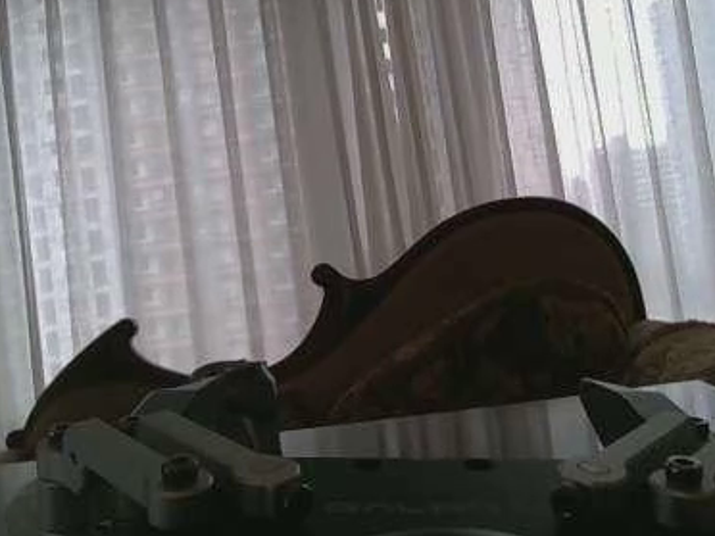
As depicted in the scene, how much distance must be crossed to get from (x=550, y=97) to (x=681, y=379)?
145.6 cm

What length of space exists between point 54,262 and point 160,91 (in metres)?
0.696

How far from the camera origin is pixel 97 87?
259.6 centimetres

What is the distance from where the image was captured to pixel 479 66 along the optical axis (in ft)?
8.369

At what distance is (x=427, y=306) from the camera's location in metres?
1.914

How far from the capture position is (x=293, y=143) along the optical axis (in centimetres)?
256.7

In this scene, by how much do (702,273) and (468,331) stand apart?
1213 mm

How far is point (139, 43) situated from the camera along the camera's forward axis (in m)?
2.589

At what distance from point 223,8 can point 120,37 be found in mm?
379

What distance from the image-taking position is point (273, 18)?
256.5cm

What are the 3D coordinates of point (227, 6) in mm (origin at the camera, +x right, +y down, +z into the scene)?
(-452, -915, 2572)

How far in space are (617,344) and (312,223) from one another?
1211 mm

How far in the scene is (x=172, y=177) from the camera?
2586mm

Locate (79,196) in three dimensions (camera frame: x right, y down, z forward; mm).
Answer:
(-961, -249, 2600)

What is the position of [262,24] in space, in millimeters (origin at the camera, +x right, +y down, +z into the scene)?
(-330, -851, 2566)

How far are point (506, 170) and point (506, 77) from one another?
1.052 feet

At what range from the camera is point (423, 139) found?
2547 mm

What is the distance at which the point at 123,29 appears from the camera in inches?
102.01
